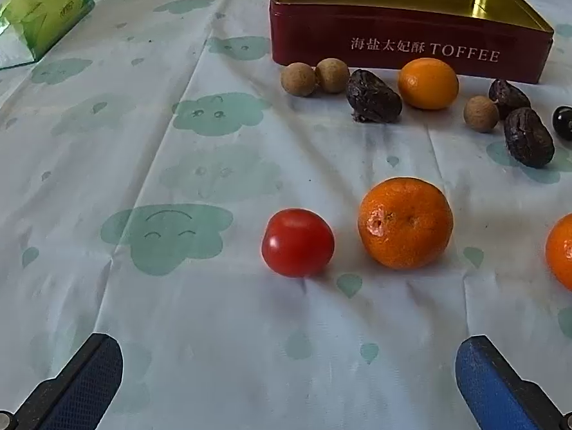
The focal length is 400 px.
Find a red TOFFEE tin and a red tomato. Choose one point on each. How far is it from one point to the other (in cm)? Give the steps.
Red TOFFEE tin: at (415, 44), depth ≈ 26.1 cm
Red tomato: at (296, 244), depth ≈ 16.3 cm
Offset in the image plane ≈ 16.5 cm
Depth offset = 26.1 − 16.3 = 9.8 cm
Total distance = √(offset in the image plane² + depth offset²) = √(16.5² + 9.8²) = 19.2 cm
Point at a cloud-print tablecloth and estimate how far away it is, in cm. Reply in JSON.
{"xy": [222, 364], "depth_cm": 15.5}
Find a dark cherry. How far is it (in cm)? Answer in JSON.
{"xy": [567, 122], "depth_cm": 22.7}
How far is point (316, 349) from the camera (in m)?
0.158
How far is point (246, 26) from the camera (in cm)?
33.4
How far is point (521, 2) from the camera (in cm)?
28.7
